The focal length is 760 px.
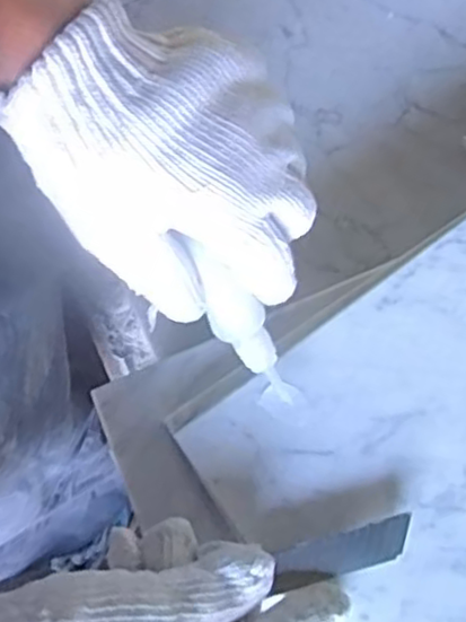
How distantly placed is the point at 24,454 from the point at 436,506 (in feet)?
0.656

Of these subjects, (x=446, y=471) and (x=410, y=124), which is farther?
(x=410, y=124)

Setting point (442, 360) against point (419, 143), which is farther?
point (419, 143)

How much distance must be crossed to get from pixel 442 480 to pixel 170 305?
14.7cm

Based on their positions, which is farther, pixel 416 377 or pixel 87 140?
pixel 416 377

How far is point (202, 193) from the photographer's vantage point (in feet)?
0.898

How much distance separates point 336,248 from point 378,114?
92 mm

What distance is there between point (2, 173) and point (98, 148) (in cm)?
10.4

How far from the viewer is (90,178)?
277 millimetres

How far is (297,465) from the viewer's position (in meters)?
0.353

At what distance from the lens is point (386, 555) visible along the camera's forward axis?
13.15 inches

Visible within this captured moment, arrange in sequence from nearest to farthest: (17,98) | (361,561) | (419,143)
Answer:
(17,98), (361,561), (419,143)

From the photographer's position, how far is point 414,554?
13.54 inches

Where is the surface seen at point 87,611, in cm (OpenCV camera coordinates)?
(-5.4, 11.1, 29.5)

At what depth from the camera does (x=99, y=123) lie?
0.875 ft

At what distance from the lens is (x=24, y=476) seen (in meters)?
0.408

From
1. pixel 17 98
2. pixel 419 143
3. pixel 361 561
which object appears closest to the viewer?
pixel 17 98

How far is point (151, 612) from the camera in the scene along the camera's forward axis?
297 mm

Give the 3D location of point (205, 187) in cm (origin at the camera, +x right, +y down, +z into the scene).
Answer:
(-1.0, -4.5, 27.2)

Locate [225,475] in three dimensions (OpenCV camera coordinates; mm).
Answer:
(-3, 74, 355)

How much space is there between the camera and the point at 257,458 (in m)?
0.355

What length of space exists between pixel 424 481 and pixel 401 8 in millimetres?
308

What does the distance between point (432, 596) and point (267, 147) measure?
0.682 feet
